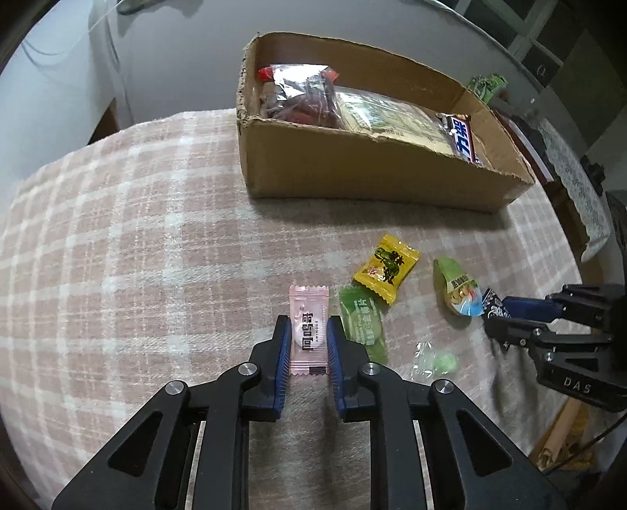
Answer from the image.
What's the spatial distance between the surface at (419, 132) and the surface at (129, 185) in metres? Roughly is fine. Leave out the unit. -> 0.22
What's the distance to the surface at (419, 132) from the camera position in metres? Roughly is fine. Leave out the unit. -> 0.14
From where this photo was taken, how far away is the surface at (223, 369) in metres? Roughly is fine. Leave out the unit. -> 0.11
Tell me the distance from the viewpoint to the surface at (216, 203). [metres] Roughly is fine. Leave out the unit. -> 0.15
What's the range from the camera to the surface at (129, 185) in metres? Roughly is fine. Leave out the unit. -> 0.14
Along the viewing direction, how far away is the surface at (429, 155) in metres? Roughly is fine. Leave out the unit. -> 0.11
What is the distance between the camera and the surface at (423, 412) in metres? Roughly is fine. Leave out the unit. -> 0.06
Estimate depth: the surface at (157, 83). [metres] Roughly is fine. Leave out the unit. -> 0.39
